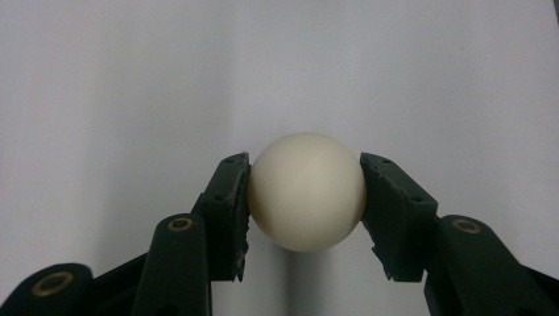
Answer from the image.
Operator: Is the breadth of the white ball at (305, 194) smaller than 0.9 inches?
Robot: no
